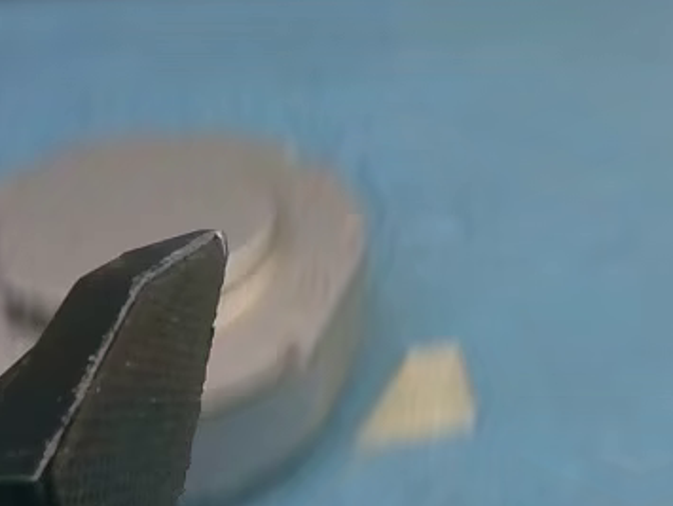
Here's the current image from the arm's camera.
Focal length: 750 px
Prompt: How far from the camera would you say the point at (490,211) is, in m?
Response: 0.249 m

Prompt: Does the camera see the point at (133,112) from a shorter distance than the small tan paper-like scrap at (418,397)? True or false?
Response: false

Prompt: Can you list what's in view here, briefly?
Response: Dark gripper jaw, round greyish object, pale yellow scrap, blue surface.

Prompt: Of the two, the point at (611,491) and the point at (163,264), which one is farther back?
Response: the point at (611,491)

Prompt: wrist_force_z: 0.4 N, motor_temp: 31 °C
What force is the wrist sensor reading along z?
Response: The wrist sensor reads 0.4 N along z.

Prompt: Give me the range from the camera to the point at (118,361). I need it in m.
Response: 0.075 m

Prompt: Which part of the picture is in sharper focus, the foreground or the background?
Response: The foreground; the background is blurry.

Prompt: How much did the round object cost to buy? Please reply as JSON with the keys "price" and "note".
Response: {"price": null, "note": "The photo can't show what it cost."}

